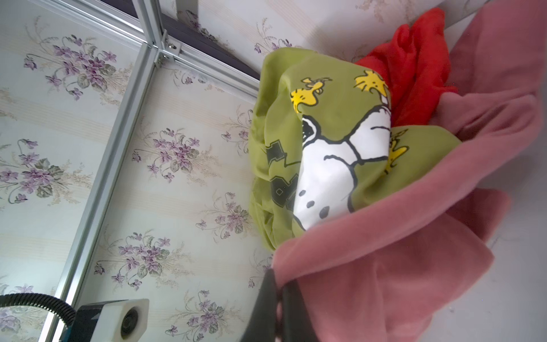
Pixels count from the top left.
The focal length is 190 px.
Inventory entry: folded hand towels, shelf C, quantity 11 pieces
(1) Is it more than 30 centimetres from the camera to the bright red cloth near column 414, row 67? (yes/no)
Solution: No.
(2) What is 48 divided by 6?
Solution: 48 divided by 6 is 8.
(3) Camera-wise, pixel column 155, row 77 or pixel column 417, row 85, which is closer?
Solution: Pixel column 417, row 85.
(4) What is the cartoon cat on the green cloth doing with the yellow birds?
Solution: The cartoon on the green cloth is a white dog, Snoopy, not a cat.
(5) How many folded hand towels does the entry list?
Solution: 11 pieces
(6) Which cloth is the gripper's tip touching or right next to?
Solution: The pink cloth
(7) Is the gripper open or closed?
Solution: Closed, or nearly so
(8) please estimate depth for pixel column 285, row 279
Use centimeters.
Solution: Around 8.1 centimetres.
